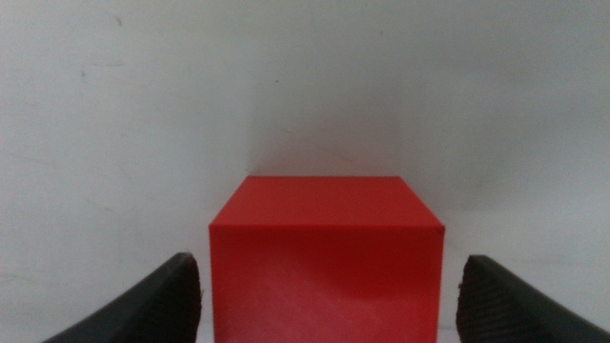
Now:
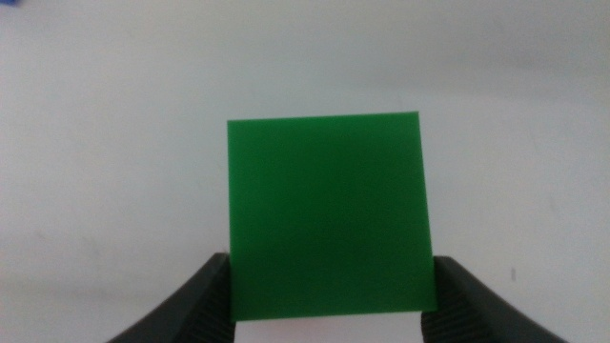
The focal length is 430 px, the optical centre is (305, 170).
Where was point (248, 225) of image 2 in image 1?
moved
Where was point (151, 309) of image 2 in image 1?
[63, 327]
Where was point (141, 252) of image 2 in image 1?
[20, 235]
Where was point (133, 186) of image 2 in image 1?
out of view
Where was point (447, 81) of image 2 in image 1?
out of view
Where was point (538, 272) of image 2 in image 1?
out of view
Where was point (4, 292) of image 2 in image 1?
out of view
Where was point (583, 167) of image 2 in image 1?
out of view
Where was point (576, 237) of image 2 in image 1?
out of view
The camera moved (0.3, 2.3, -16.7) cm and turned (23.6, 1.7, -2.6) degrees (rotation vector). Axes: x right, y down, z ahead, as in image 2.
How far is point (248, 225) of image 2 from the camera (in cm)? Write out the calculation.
In image 1: it moved, so can't triangulate
Depth ≈ 11.0 cm
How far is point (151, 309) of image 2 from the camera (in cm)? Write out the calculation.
In image 1: (63, 327)
Lens distortion: small
Without the rotation = (63, 327) rotated by (-23.6, -1.7, 2.6) degrees = (-43, 570)
Shift in y = 570 - 309 = 261 px
Pixels from centre = 570 - 170 = 400 px
Depth = (focal length · move down - pixels from centre · move ahead) / shift = (430 · 2.3 - 400 · (-16.7)) / 261 = (989 - (-6680)) / 261 = 7669 / 261 = 29.4 cm
